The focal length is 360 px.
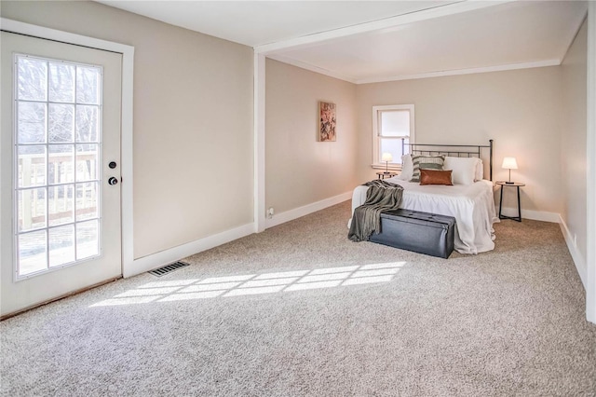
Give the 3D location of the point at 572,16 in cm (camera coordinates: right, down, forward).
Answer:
(265, -176, 349)

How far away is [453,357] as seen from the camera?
7.21ft

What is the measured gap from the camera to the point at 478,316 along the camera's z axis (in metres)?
2.71

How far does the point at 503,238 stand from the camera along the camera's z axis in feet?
15.6

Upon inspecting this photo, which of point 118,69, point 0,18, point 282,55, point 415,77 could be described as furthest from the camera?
point 415,77

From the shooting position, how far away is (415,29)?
3.84 metres

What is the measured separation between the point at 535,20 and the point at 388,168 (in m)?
3.77

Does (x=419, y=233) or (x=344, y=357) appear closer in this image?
(x=344, y=357)

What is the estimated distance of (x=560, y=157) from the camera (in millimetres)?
5406

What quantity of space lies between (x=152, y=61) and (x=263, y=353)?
115 inches

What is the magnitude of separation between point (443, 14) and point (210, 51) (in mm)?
2479

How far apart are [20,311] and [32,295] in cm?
13

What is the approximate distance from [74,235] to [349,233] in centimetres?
306

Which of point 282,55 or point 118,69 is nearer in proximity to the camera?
point 118,69

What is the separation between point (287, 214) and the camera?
18.5 feet

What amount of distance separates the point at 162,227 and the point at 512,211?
17.5 feet

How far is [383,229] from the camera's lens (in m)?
4.43

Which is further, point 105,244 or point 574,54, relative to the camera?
point 574,54

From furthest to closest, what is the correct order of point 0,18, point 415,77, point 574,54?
point 415,77, point 574,54, point 0,18

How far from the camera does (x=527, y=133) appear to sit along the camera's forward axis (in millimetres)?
5660

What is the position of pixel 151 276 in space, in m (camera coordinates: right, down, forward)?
(-1.42, 0.75, 3.52)

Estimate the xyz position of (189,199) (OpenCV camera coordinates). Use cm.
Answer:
(-122, 2, 406)

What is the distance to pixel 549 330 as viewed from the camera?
2488 millimetres
